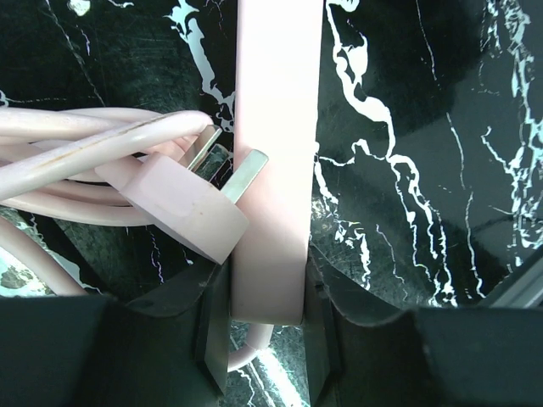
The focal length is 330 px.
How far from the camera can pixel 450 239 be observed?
8.85 inches

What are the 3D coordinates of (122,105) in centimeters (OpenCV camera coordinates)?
(-5.8, -3.9, 12.6)

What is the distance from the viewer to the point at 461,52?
201 millimetres

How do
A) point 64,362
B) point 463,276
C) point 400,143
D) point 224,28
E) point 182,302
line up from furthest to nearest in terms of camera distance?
point 463,276 → point 400,143 → point 224,28 → point 182,302 → point 64,362

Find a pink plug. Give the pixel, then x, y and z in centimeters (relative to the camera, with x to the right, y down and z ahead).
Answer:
[182, 199], at (-2.4, -0.2, 9.0)

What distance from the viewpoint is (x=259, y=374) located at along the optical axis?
0.174m

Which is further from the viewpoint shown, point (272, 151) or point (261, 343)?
point (261, 343)

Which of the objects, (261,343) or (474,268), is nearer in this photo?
(261,343)

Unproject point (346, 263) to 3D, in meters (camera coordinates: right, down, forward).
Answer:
(0.042, 0.032, 0.188)

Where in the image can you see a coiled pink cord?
(68,145)

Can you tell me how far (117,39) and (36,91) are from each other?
0.034 m

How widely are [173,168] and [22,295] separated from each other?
0.281 ft

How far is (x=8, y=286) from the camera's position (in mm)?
119

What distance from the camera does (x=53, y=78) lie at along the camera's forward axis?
116 mm

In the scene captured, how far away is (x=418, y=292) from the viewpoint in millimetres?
219

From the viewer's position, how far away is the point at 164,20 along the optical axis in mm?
128

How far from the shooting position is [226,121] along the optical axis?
0.145 metres

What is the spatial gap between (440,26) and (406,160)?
0.262 feet

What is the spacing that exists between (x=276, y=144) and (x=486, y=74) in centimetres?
18.3
